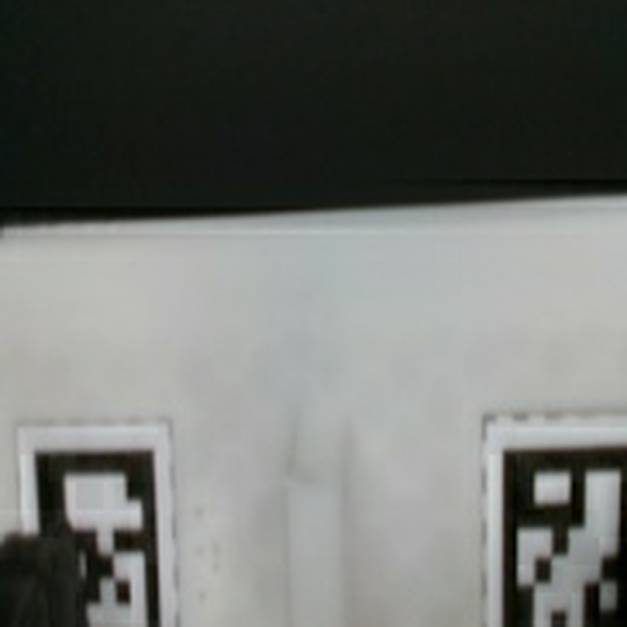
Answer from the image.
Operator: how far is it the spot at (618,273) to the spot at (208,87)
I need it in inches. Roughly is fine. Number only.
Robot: 3
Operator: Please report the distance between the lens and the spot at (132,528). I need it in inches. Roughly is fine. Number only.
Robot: 4
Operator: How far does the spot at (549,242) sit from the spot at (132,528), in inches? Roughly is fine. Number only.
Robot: 3
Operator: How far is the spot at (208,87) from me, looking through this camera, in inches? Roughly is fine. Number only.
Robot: 4
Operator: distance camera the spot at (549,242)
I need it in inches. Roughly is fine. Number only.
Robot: 3
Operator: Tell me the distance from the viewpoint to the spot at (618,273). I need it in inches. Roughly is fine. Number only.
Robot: 3
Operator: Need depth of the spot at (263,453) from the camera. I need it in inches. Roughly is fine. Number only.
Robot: 3
